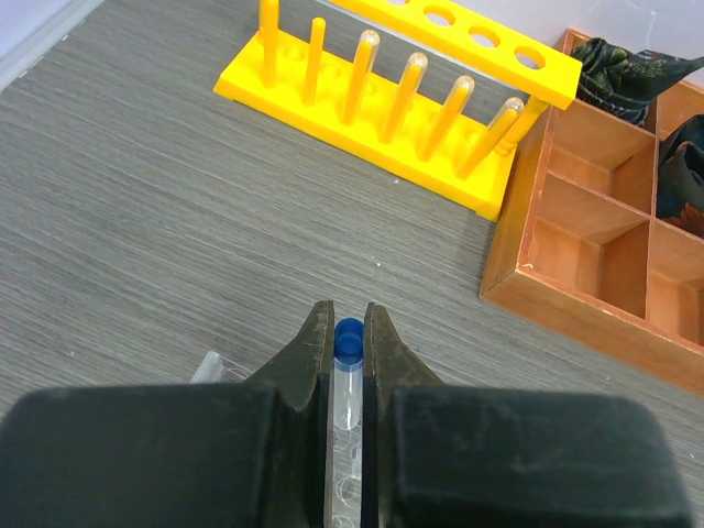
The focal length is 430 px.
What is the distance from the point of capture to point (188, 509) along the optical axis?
0.029 m

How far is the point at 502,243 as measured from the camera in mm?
294

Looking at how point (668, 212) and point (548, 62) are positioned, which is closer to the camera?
point (548, 62)

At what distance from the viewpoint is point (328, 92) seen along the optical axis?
1.074 feet

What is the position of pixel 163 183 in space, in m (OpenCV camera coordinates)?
(-0.125, -0.055, 0.285)

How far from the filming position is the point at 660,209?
12.03 inches

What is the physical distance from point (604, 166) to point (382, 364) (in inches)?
14.24

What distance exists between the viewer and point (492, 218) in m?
0.324

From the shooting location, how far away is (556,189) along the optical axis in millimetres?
301

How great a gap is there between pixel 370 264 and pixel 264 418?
252mm

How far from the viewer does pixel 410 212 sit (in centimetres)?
31.5

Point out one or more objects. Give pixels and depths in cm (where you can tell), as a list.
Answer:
- yellow tube rack (396, 99): 28.2 cm
- clear blue-capped test tube (349, 352)
- clear plastic holder (215, 366)

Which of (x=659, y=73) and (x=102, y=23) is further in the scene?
(x=102, y=23)

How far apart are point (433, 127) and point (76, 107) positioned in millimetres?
248

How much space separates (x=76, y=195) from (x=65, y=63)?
0.116 meters

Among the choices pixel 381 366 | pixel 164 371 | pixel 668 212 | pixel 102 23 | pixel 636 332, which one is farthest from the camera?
pixel 102 23

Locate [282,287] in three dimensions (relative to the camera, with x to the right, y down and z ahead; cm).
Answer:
(-4.4, 1.4, 27.1)

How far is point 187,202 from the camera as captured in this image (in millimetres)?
282
